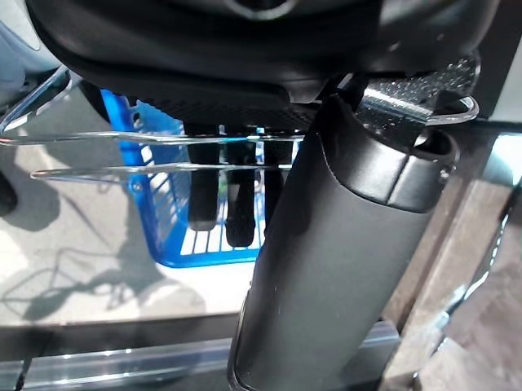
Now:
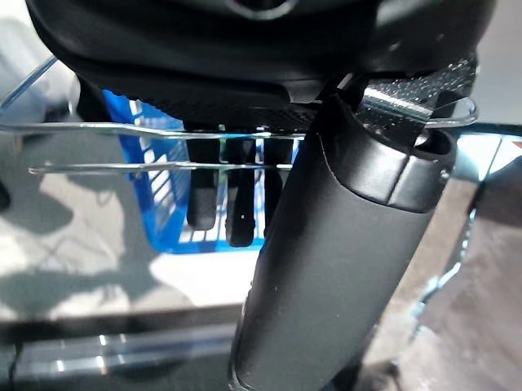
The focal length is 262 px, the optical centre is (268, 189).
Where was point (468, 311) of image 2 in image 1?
[499, 324]
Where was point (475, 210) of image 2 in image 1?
[507, 216]
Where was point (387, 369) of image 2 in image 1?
[408, 382]
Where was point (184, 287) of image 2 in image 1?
[197, 295]
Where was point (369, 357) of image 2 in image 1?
[391, 370]
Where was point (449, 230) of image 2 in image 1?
[480, 238]
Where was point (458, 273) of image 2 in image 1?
[485, 283]
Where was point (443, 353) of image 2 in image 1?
[468, 367]
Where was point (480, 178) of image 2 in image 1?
[514, 183]
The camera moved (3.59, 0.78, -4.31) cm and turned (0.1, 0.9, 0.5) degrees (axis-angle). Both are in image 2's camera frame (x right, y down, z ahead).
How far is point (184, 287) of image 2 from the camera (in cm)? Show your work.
Match in image 1: (197, 295)
Lens distortion: small
With the camera's turn undone = (197, 295) rotated by (-0.1, -0.9, -0.5) degrees = (193, 297)
Disparity in y = 297 − 287 = 10 px
Pixels from centre = 297 − 189 = 108 px
Depth = (focal length × move down − pixels from centre × move ahead) ÷ disparity = (262 × 0.78 − 108 × (-4.31)) ÷ 10 = (204.36 − (-465.48)) ÷ 10 = 669.84 ÷ 10 = 67.0 cm
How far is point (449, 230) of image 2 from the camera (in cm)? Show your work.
Match in image 1: (480, 238)
Lens distortion: small
With the camera's turn undone = (480, 238) rotated by (-0.1, -0.9, -0.5) degrees = (474, 236)
Disparity in x = 474 − 449 = 25 px
Pixels from centre = 474 − 268 = 206 px
Depth = (focal length × move right − pixels from centre × move ahead) ÷ disparity = (262 × 3.59 − 206 × (-4.31)) ÷ 25 = (940.58 − (-887.86)) ÷ 25 = 1828.44 ÷ 25 = 73.1 cm
